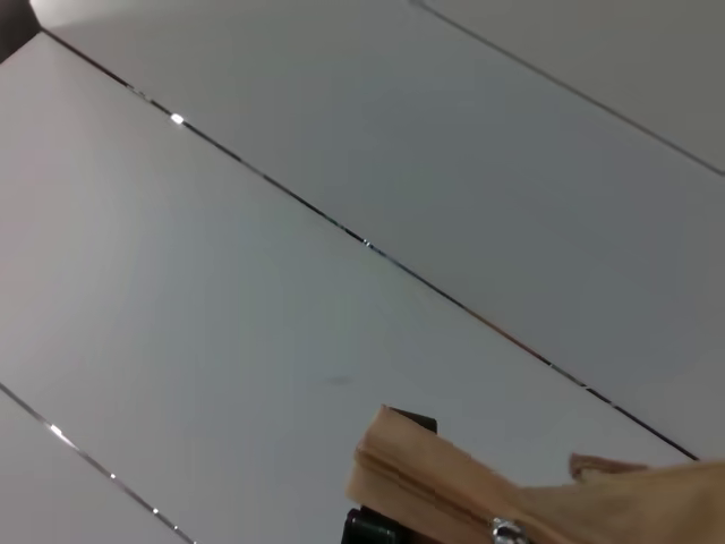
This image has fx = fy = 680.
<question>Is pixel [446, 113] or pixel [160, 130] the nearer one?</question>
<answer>pixel [446, 113]</answer>
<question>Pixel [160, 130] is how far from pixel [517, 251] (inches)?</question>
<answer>about 20.7 in</answer>
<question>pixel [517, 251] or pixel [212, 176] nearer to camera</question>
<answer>pixel [517, 251]</answer>
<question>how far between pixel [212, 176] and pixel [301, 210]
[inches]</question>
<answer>about 5.1 in</answer>
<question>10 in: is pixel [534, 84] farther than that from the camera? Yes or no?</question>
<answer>yes</answer>
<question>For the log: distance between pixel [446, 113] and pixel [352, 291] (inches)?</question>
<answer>about 12.3 in</answer>
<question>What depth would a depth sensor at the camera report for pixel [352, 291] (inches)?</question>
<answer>about 33.9 in</answer>
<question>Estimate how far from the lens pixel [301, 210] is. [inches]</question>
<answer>about 35.4 in</answer>
